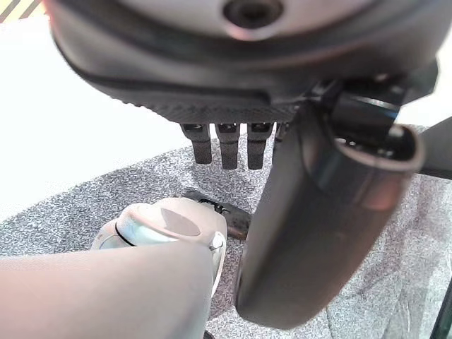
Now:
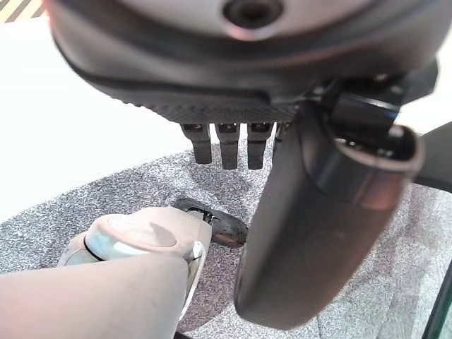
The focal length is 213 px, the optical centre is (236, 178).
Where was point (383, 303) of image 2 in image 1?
[392, 295]
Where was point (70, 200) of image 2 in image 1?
[83, 192]
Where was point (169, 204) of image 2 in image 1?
[180, 196]
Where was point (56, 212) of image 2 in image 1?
[70, 203]
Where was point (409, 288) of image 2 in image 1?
[418, 280]
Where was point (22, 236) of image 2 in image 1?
[36, 227]
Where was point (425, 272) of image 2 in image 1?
[434, 265]
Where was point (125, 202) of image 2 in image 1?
[137, 194]
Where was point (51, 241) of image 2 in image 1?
[65, 231]
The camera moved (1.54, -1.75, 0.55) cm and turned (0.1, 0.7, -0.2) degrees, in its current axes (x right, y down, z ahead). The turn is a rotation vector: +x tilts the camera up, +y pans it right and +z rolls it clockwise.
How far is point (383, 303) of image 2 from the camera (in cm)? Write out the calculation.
In image 1: (392, 295)
Lens distortion: small
Corrected for the turn = (392, 295) rotated by (-0.1, -0.7, 0.2) degrees = (388, 295)
Parallax in y = 295 - 303 = -8 px, too small to triangulate
Estimated depth ≈ 55.3 cm
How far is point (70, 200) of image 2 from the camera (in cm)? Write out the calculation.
In image 1: (83, 192)
Lens distortion: small
Corrected for the turn = (83, 192) rotated by (-0.1, -0.7, 0.2) degrees = (79, 192)
Parallax in x = 79 - 70 = 9 px, too small to triangulate
Estimated depth ≈ 45.2 cm
